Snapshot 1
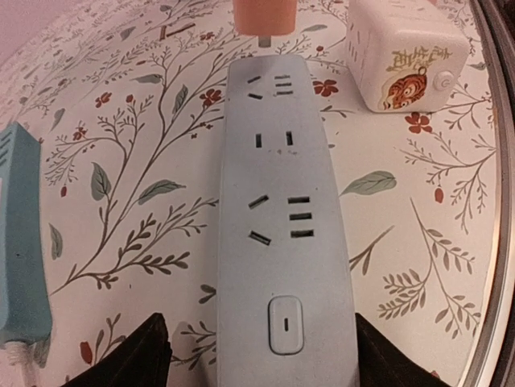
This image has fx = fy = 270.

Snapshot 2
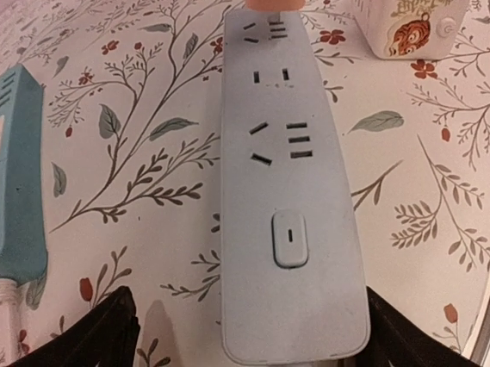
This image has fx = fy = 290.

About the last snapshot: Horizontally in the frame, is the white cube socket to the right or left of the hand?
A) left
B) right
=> B) right
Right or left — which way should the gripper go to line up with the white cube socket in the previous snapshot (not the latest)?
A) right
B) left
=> A) right
